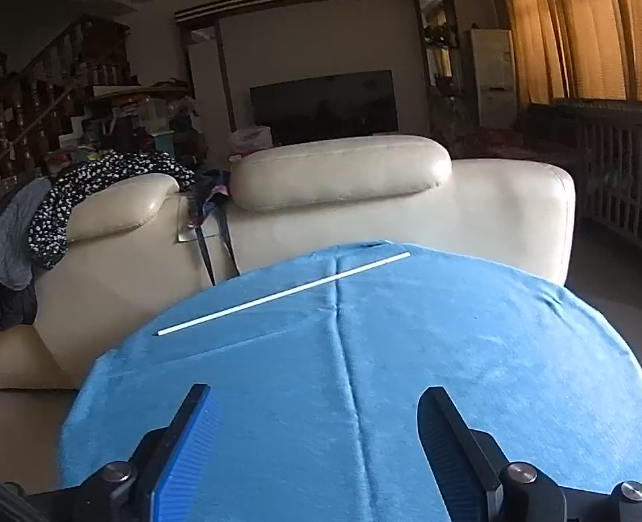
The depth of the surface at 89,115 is 3.23 m.
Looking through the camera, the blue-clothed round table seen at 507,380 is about 0.49 m away.
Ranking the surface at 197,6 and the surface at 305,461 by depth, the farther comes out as the surface at 197,6.
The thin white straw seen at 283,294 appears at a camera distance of 0.82 m.
